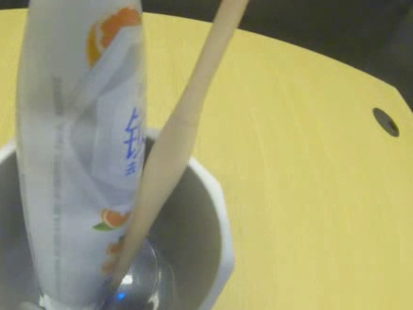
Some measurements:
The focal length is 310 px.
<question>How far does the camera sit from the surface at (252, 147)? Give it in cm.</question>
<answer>It's roughly 26.9cm from the lens.</answer>
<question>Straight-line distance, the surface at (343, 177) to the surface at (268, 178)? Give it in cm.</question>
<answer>Roughly 9.4cm.</answer>
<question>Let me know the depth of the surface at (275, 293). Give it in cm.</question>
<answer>Roughly 19.5cm from the viewpoint.</answer>
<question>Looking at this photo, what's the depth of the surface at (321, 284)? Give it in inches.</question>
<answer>Depth: 8.3in.</answer>
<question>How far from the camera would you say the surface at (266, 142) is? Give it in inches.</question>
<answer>Around 11.0in.</answer>
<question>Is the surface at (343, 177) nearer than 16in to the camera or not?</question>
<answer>yes</answer>
